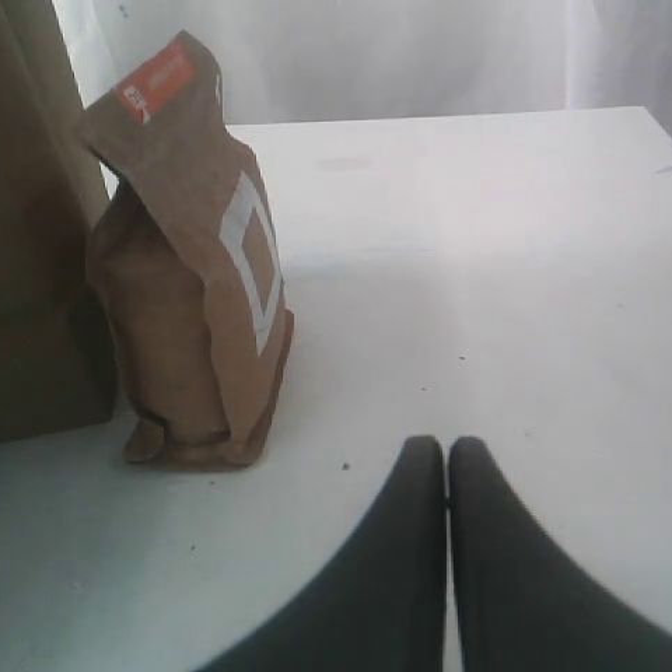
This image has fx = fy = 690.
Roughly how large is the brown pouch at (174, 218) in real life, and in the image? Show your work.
Real size ~ 18.5 cm
Edge pixels: (143, 66), (225, 465)
Apparent size = sqrt((225 - 143)**2 + (465 - 66)**2) = 407 px
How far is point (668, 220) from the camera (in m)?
0.536
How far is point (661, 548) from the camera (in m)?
0.299
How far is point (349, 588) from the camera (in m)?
0.072
